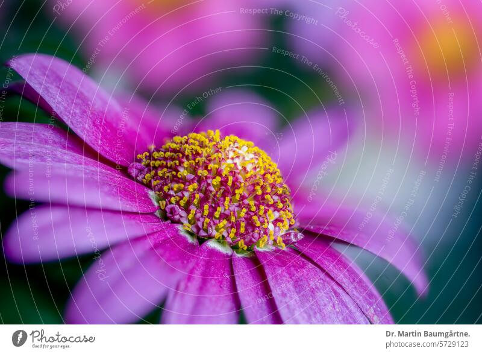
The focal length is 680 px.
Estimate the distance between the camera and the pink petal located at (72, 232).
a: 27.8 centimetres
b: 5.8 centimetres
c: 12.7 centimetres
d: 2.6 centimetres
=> b: 5.8 centimetres
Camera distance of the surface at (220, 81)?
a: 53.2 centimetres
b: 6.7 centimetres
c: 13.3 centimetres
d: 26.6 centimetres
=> b: 6.7 centimetres
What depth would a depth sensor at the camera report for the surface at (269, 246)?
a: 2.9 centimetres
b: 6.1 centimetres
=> b: 6.1 centimetres
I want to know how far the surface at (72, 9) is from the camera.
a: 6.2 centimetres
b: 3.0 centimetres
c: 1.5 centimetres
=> a: 6.2 centimetres
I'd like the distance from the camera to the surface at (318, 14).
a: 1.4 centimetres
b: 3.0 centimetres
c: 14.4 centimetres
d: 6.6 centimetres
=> d: 6.6 centimetres
